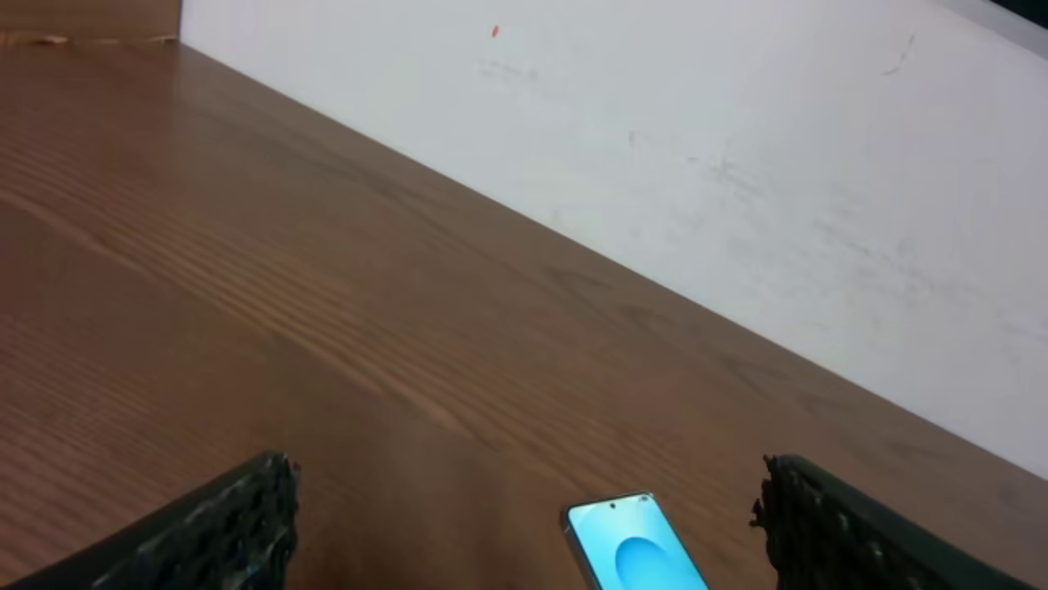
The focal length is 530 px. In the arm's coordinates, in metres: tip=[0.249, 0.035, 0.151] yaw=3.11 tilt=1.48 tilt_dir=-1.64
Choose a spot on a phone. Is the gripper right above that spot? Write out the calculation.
Phone: at (636, 549)
Going straight down, the gripper lands: below the image
Offset right in the image ≈ 0.133 m
Offset up in the image ≈ 0.112 m
Image right, in the arm's axes = (cos(yaw), sin(yaw)) = (cos(3.11), sin(3.11)) = (-1.000, 0.032)
Image up, in the arm's axes = (-sin(yaw), cos(yaw)) = (-0.032, -1.000)
Move = offset right × image right + offset up × image up = 0.133 × (-1.000, 0.032) + 0.112 × (-0.032, -1.000) = (-0.137, -0.108) m
New position = tip + move = (0.249, 0.035) + (-0.137, -0.108) = (0.112, -0.073) m
Distance to move = √((-0.137)² + (-0.108)²) = 0.174 m
Lined up (within 0.02 m)? 0.174 ≥ 0.02, so no
